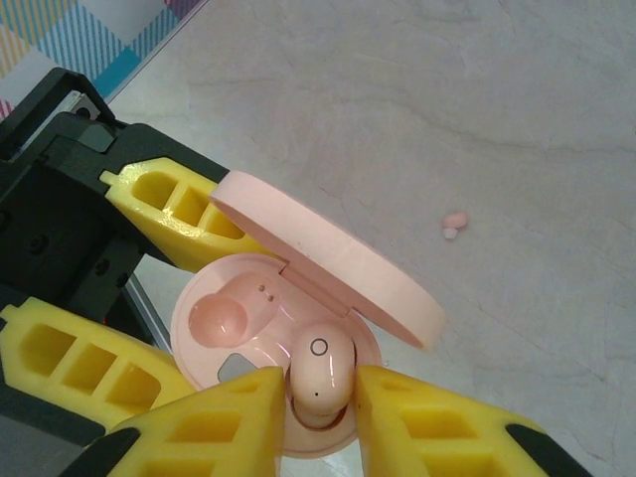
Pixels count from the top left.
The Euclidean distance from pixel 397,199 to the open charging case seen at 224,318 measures 29.5 cm.
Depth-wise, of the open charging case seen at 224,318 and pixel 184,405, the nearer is pixel 184,405.
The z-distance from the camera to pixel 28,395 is 9.2 cm.
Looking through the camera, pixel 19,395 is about 9.2 cm away.
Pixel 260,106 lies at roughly 46.4 cm from the camera.
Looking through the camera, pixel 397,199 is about 37.8 cm away.
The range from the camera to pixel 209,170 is 11.9 cm.
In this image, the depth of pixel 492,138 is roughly 36.3 cm.
